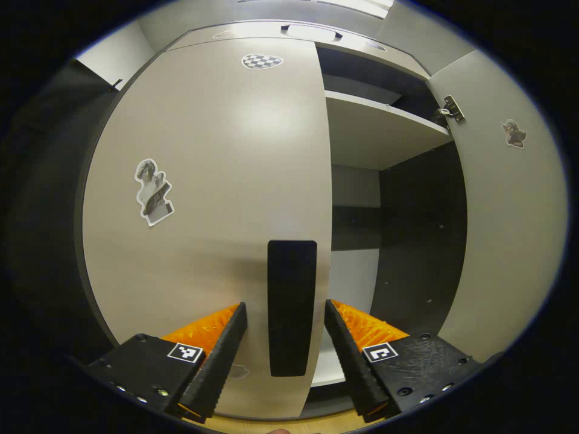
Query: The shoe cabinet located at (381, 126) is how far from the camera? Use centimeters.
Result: 22.0 centimeters
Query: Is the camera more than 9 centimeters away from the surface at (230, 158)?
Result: yes
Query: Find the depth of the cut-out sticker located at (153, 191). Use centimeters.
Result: 12.8 centimeters
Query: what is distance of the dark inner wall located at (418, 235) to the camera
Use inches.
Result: 12.4 inches
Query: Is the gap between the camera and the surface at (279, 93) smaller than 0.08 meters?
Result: no
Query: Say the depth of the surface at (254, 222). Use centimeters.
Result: 13.7 centimeters
